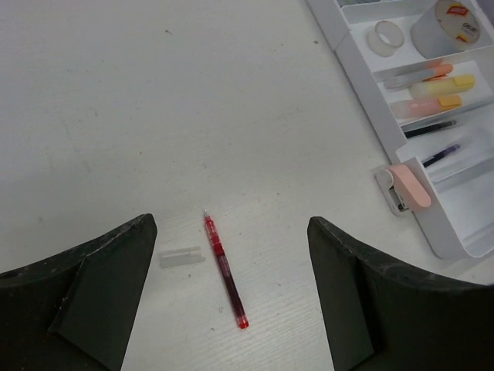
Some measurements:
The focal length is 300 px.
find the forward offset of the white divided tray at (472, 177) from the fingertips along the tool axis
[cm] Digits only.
20.5

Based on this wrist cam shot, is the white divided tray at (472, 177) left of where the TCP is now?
no

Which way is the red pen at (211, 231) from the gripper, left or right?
left

